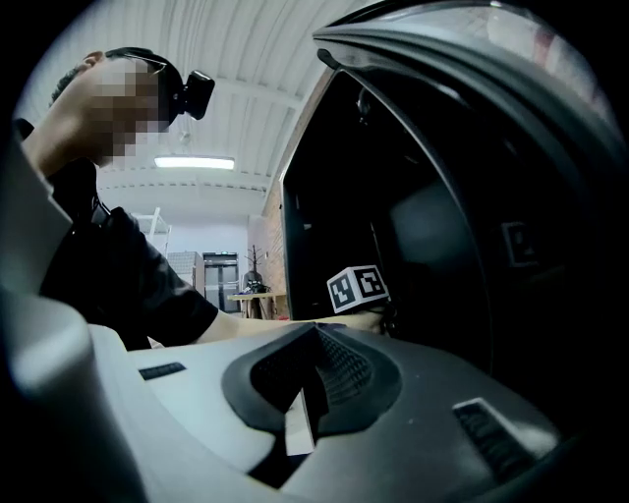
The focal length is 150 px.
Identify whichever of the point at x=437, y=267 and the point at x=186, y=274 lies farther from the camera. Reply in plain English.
That's the point at x=186, y=274.
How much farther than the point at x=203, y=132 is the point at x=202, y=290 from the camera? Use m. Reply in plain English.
It's 1.4 metres farther away.
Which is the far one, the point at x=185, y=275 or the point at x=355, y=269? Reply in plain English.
The point at x=185, y=275, I'd say.
